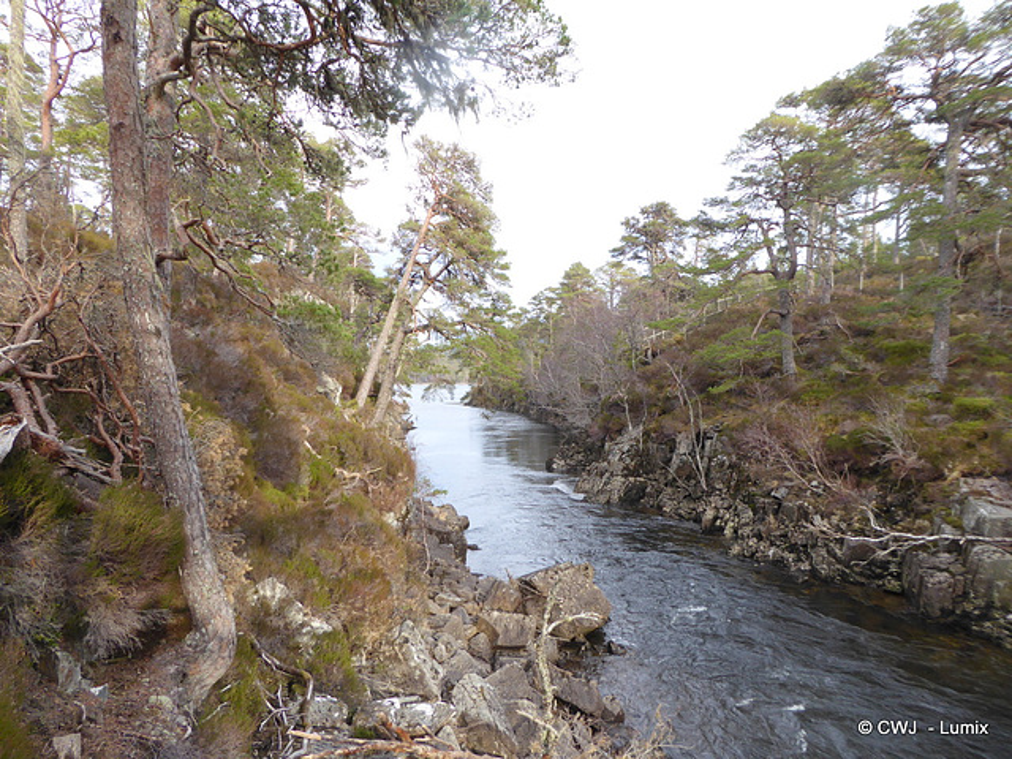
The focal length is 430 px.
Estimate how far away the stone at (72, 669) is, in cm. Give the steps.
Endpoints: (56, 649), (77, 692)
Real size ≈ 35.2 cm
Size in pixels = √((77 - 56)² + (692 - 649)²) = 48 px
Distance = focal length × real size / size in pixels = 430 × 35.2 / 48 = 315.3 cm
